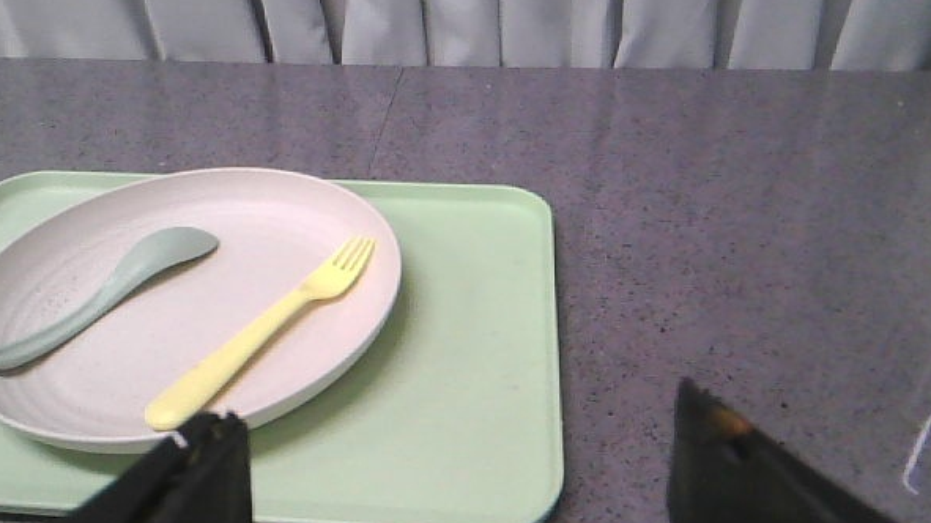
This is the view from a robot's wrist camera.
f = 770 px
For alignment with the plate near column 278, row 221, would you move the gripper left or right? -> To grasp the plate near column 278, row 221, the jaws have to slide left.
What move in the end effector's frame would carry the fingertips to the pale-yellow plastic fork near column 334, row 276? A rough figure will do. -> The hand-frame displacement from the fingertips to the pale-yellow plastic fork near column 334, row 276 is 6 centimetres left, 10 centimetres down and 31 centimetres forward.
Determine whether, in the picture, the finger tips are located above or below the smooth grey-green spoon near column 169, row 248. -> In the picture, the finger tips are below the smooth grey-green spoon near column 169, row 248.
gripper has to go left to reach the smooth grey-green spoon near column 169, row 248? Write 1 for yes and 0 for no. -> 1
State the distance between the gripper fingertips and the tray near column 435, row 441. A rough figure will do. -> The distance from the fingertips to the tray near column 435, row 441 is 24 centimetres.
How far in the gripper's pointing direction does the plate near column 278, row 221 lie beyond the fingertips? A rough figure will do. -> Along where the gripper points, the separation between its tips and the plate near column 278, row 221 is 37 centimetres.
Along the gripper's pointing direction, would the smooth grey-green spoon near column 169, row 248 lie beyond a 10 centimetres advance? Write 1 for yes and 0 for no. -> 1
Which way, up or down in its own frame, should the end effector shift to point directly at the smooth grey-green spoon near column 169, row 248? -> To aim directly at the smooth grey-green spoon near column 169, row 248, the end effector must shift, in its own frame, down.
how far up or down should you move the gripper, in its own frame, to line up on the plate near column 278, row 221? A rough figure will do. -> The up/down move of the end effector in its own frame that lines it up with the plate near column 278, row 221 is 9 centimetres down.
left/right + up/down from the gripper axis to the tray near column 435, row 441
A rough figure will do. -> The alignment correction needed for the tray near column 435, row 441 in the gripper frame is 1 centimetre left and 14 centimetres down.
